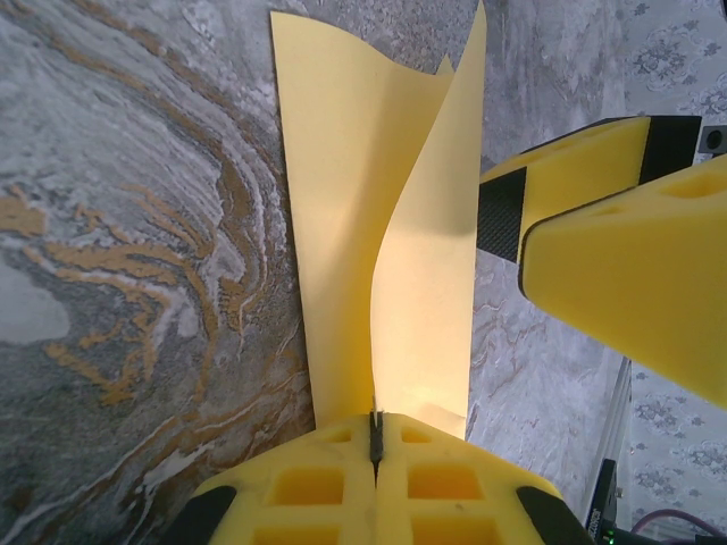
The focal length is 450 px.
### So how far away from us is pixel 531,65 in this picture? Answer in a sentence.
From the look of it, pixel 531,65 is 0.208 meters from the camera.

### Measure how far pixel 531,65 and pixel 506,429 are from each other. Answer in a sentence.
Pixel 506,429 lies at a distance from pixel 531,65 of about 0.167 meters.

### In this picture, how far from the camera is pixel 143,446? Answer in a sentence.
The camera is separated from pixel 143,446 by 0.064 meters.

